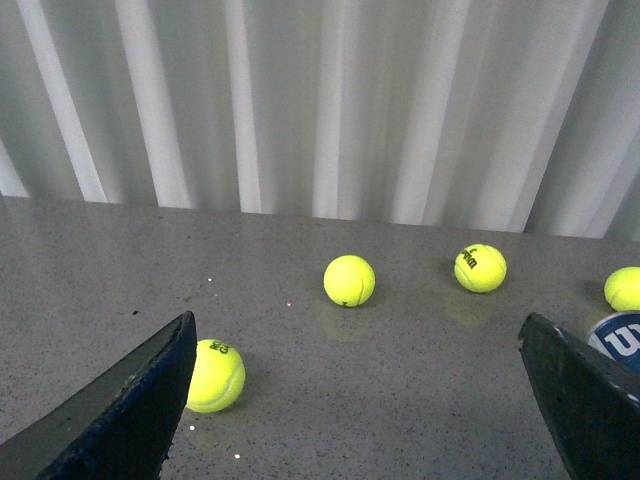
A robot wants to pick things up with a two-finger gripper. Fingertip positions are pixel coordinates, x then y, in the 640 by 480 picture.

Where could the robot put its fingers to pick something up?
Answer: [[450, 271], [509, 270]]

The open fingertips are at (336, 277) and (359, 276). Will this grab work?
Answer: No

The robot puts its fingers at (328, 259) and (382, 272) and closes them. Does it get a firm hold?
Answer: No

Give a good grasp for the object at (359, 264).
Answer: [[319, 276], [379, 289]]

